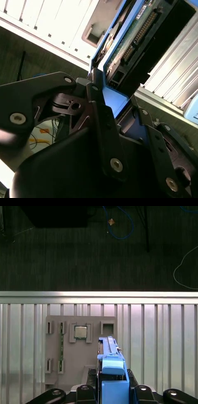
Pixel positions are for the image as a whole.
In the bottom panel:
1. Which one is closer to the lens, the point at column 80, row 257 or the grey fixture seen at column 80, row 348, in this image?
The grey fixture seen at column 80, row 348 sits closer.
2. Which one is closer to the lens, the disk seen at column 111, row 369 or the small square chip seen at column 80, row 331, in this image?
The disk sits closer.
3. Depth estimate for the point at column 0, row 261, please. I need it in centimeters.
Looks like 132.5 cm.
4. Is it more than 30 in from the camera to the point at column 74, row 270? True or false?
True.
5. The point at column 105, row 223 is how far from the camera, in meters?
1.331 m.
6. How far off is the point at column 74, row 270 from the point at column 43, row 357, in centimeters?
That's roughly 94.5 cm.
